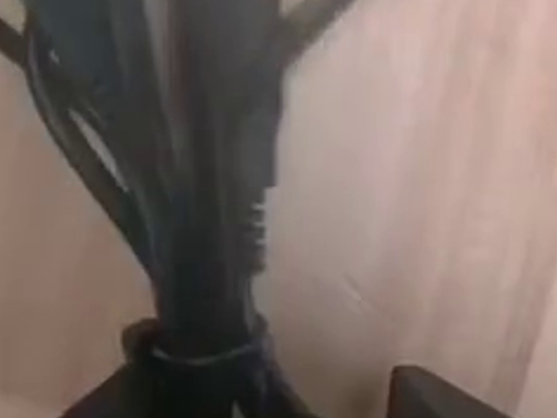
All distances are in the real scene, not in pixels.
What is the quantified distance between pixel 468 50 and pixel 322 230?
1.16 inches

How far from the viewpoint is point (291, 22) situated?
0.320 ft

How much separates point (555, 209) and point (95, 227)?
0.196 feet

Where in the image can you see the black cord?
[211,251]

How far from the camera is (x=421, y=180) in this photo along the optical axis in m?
0.101

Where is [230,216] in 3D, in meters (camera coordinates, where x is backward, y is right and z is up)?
(-0.085, -0.005, -0.001)

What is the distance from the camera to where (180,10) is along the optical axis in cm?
8.4

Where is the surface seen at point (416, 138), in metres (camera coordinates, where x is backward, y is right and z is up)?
(-0.101, 0.017, 0.009)

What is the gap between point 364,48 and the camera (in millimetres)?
100

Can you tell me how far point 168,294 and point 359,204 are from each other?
30 mm

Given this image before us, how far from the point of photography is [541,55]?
10.3cm

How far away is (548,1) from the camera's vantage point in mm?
103

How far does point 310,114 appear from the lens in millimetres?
99

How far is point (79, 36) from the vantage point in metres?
0.086
